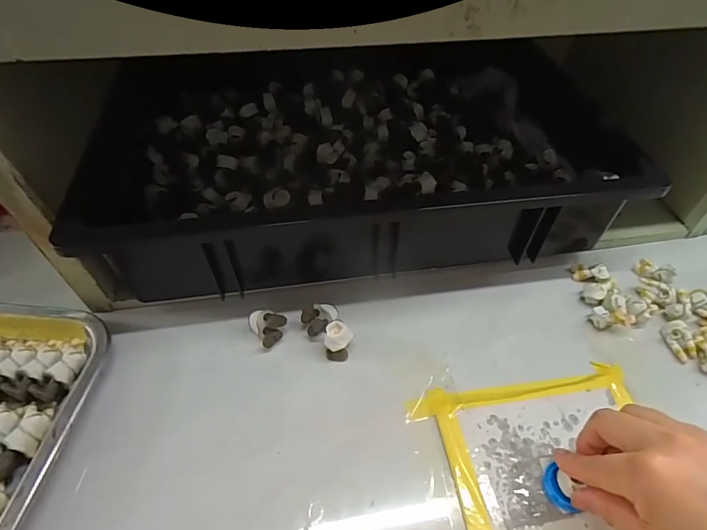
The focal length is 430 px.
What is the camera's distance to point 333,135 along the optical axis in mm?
476

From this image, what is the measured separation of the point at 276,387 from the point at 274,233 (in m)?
0.142

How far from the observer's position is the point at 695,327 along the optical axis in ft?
1.149

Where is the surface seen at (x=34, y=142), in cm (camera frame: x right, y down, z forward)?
(-20.5, -7.9, 28.4)

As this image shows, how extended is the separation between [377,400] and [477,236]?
20.5 cm

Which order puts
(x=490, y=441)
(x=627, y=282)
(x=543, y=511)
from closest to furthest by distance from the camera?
(x=543, y=511) < (x=490, y=441) < (x=627, y=282)

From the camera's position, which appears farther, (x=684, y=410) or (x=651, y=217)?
(x=651, y=217)

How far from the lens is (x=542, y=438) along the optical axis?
0.965 feet

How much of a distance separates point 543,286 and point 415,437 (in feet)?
0.610

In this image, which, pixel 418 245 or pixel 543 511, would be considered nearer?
pixel 543 511

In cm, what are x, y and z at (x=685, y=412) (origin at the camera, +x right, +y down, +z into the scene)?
(24.7, 10.9, 30.5)

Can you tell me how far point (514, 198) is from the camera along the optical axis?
0.387m

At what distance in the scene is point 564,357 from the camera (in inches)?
13.31

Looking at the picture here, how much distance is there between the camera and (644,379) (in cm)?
32.1

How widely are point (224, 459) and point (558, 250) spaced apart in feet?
1.135

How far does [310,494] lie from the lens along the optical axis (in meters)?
0.275

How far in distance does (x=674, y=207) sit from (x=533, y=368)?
25.6cm

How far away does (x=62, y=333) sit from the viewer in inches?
13.26

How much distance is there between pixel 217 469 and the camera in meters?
0.288

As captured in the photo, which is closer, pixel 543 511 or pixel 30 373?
pixel 543 511

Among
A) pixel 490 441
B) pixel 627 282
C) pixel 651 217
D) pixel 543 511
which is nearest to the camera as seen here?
pixel 543 511

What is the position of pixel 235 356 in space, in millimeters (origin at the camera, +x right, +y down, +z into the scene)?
(-92, 72, 342)

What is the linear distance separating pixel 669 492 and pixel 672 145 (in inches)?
14.17
